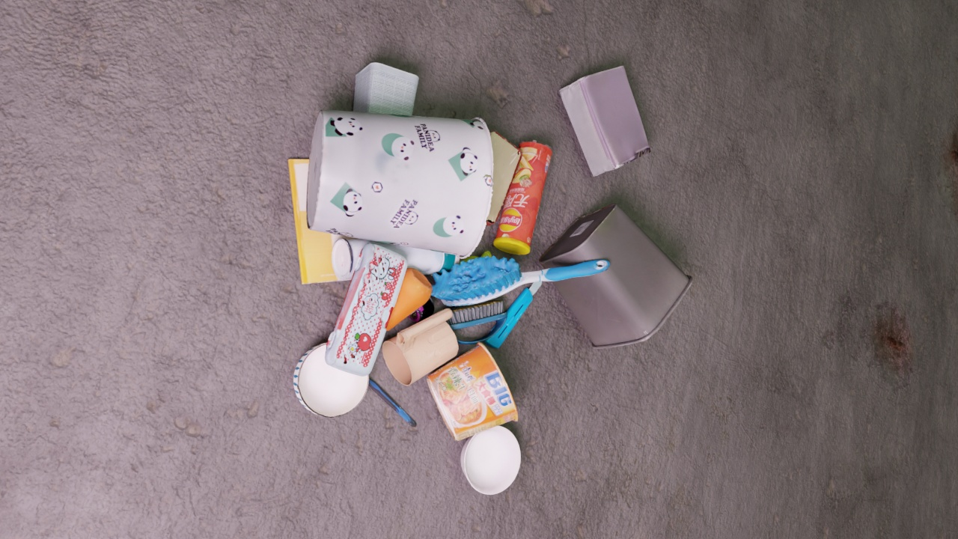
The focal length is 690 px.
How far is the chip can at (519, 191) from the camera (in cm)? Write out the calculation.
Edge pixels: (535, 141), (509, 253)
Physical size across the line of sight: about 22.2 cm
Size in pixels = sqrt((535 - 509)^2 + (253 - 141)^2) = 115 px
Depth = focal length * physical size / size in pixels = 690 * 22.2 / 115 = 133.2 cm
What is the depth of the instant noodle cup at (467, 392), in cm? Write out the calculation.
Edge pixels: (455, 357), (488, 429)
Physical size across the line of sight: about 13.4 cm
Size in pixels = sqrt((488 - 455)^2 + (429 - 357)^2) = 79 px
Depth = focal length * physical size / size in pixels = 690 * 13.4 / 79 = 117.0 cm
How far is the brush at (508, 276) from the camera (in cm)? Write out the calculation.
Edge pixels: (437, 299), (604, 258)
Physical size across the line of sight: about 30.1 cm
Size in pixels = sqrt((604 - 437)^2 + (299 - 258)^2) = 172 px
Depth = focal length * physical size / size in pixels = 690 * 30.1 / 172 = 120.8 cm
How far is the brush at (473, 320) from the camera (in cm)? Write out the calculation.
Edge pixels: (449, 323), (506, 312)
Physical size across the line of sight: about 10.6 cm
Size in pixels = sqrt((506 - 449)^2 + (323 - 312)^2) = 58 px
Depth = focal length * physical size / size in pixels = 690 * 10.6 / 58 = 126.1 cm
